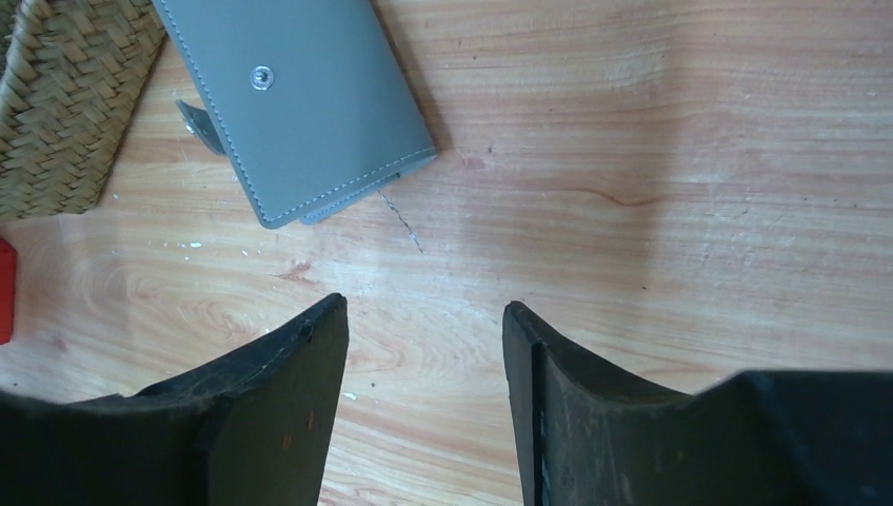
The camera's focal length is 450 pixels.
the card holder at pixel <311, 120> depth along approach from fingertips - 6.2 cm
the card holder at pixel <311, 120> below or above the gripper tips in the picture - Above
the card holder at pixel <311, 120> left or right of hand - Left
